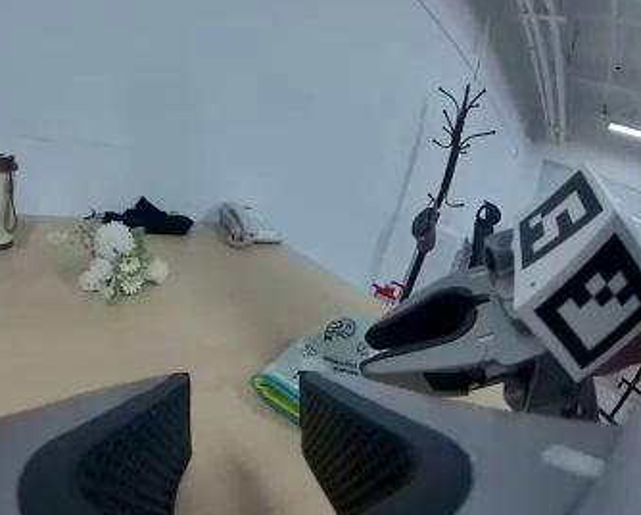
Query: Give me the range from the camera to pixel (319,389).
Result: 9.0 cm
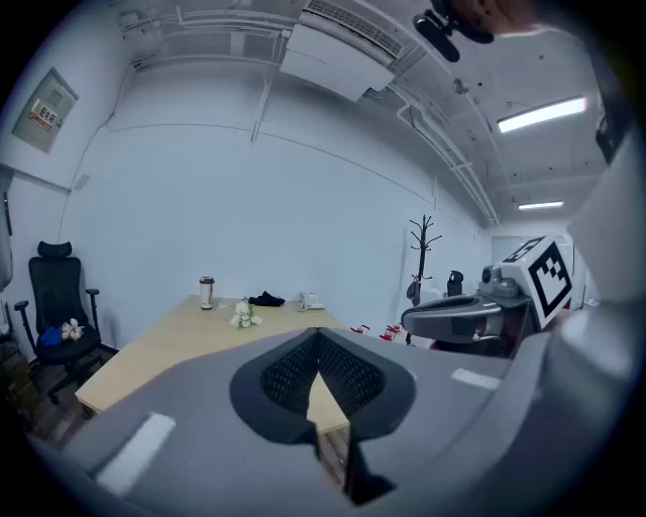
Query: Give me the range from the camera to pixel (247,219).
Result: 107.5 cm
